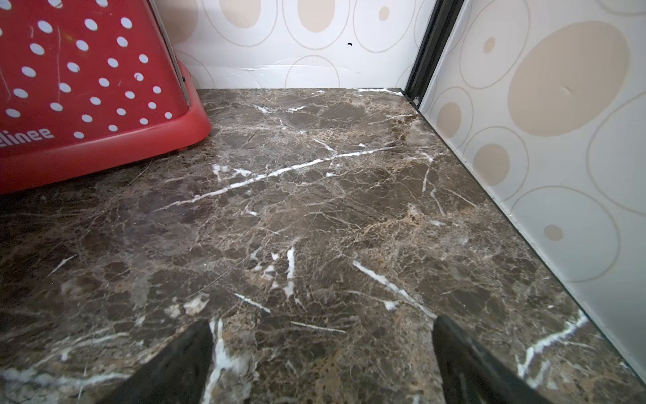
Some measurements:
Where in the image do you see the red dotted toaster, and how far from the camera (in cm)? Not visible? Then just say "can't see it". (87, 88), 19 cm
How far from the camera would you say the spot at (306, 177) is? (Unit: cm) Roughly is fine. 25 cm
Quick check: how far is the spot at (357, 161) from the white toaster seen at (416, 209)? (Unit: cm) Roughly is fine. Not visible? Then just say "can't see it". can't see it
